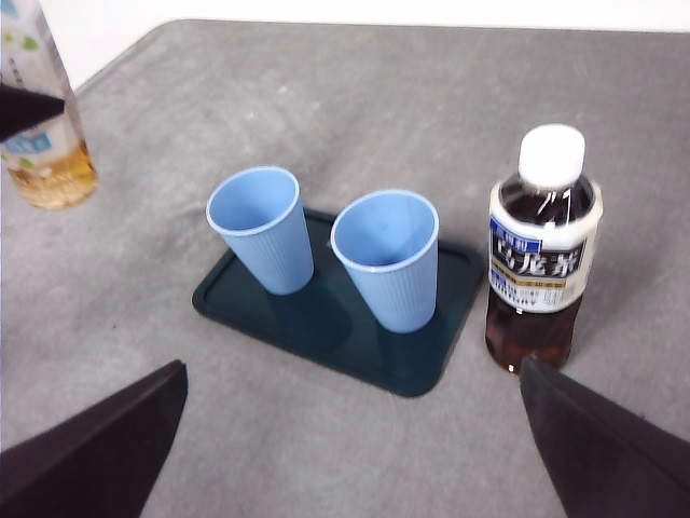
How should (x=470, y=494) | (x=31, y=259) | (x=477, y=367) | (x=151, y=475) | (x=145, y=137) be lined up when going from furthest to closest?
(x=145, y=137)
(x=31, y=259)
(x=477, y=367)
(x=470, y=494)
(x=151, y=475)

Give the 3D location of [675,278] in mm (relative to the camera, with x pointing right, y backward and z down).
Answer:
(272, -413, 18)

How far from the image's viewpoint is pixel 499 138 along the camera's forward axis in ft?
1.859

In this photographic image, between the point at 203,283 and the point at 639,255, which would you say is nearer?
the point at 639,255

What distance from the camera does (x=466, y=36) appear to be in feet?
2.365

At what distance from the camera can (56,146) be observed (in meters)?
0.304

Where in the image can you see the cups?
[260,227]

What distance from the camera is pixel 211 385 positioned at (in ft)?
1.427

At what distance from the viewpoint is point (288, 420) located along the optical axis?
0.400 metres

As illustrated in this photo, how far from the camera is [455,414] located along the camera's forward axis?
0.377 metres

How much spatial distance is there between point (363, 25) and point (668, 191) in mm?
541

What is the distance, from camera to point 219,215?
430 millimetres

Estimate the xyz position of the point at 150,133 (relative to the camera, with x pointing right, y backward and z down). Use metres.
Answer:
(-0.301, -0.724, -0.184)

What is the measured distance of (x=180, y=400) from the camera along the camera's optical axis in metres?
0.120

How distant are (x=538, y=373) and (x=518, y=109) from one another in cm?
54.7

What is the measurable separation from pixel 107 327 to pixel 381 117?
0.410m

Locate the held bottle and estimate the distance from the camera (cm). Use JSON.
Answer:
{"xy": [39, 131], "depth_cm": 28.9}

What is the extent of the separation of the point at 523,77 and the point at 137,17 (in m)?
0.799

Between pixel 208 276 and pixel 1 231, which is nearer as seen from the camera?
pixel 208 276

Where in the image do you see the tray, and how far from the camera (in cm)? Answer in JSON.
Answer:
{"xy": [323, 324], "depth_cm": 44.8}
